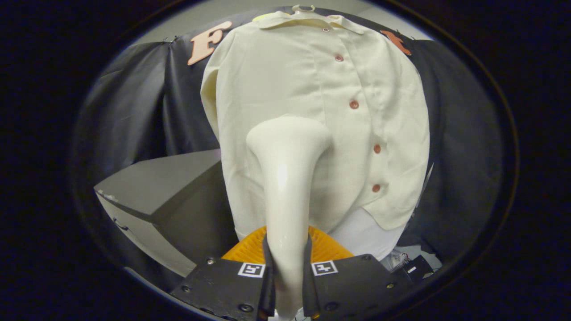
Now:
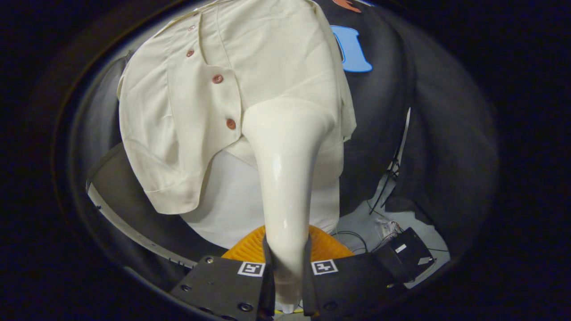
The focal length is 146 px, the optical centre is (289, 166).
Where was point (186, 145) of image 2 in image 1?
[337, 200]
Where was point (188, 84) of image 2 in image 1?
[358, 148]
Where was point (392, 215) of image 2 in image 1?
[403, 249]
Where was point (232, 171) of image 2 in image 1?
[358, 221]
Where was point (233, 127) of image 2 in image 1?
[376, 192]
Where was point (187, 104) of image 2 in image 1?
[353, 166]
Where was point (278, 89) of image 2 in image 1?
[405, 170]
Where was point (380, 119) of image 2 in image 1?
hidden
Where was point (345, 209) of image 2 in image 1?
hidden
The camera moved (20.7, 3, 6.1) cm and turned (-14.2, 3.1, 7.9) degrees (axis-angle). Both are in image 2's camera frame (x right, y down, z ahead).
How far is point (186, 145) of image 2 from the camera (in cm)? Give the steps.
Same point in image 1: (337, 200)
Lens distortion: too large to triangulate
Depth by eye ~ 16.2 cm
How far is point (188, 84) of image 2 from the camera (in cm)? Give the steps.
Same point in image 1: (358, 148)
Lens distortion: too large to triangulate
Depth by eye ~ 12.0 cm
